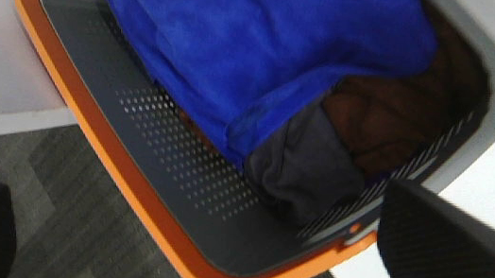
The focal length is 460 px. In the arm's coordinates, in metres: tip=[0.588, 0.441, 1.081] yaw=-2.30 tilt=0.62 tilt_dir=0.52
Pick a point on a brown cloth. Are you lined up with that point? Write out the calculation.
Brown cloth: pixel (397, 112)
Spot straight below the gripper: (408, 77)
Gap right in the image ~ -0.004 m
Gap up in the image ~ -0.026 m
Image right, in the arm's axes = (cos(yaw), sin(yaw)) = (cos(-2.30), sin(-2.30)) = (-0.666, -0.746)
Image up, in the arm's axes = (-sin(yaw), cos(yaw)) = (0.746, -0.666)
Move = gap right * image right + gap up * image up = -0.004 * (-0.666, -0.746) + (-0.026) * (0.746, -0.666) = (-0.017, 0.020) m
Target = tip + move = (0.588, 0.441) + (-0.017, 0.020) = (0.571, 0.461) m
Length of the move = sqrt((-0.017)**2 + 0.020**2) = 0.026 m
Lined up (within 0.02 m)? 0.026 >= 0.02, so no
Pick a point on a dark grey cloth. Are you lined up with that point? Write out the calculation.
Dark grey cloth: pixel (302, 170)
Spot straight below the gripper: (408, 77)
Gap right in the image ~ -0.068 m
Gap up in the image ~ -0.081 m
Image right, in the arm's axes = (cos(yaw), sin(yaw)) = (cos(-2.30), sin(-2.30)) = (-0.666, -0.746)
Image up, in the arm's axes = (-sin(yaw), cos(yaw)) = (0.746, -0.666)
Move = gap right * image right + gap up * image up = -0.068 * (-0.666, -0.746) + (-0.081) * (0.746, -0.666) = (-0.015, 0.105) m
Target = tip + move = (0.588, 0.441) + (-0.015, 0.105) = (0.573, 0.546) m
Length of the move = sqrt((-0.015)**2 + 0.105**2) = 0.106 m
Lined up (within 0.02 m)? 0.106 >= 0.02, so no
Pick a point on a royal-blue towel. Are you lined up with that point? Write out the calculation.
Royal-blue towel: pixel (264, 9)
Spot straight below the gripper: (408, 77)
Gap right in the image ~ -0.115 m
Gap up in the image ~ 0.053 m
Image right, in the arm's axes = (cos(yaw), sin(yaw)) = (cos(-2.30), sin(-2.30)) = (-0.666, -0.746)
Image up, in the arm's axes = (-sin(yaw), cos(yaw)) = (0.746, -0.666)
Move = gap right * image right + gap up * image up = -0.115 * (-0.666, -0.746) + 0.053 * (0.746, -0.666) = (0.116, 0.050) m
Target = tip + move = (0.588, 0.441) + (0.116, 0.050) = (0.704, 0.491) m
Length of the move = sqrt(0.116**2 + 0.050**2) = 0.126 m
Lined up (within 0.02 m)? 0.126 >= 0.02, so no
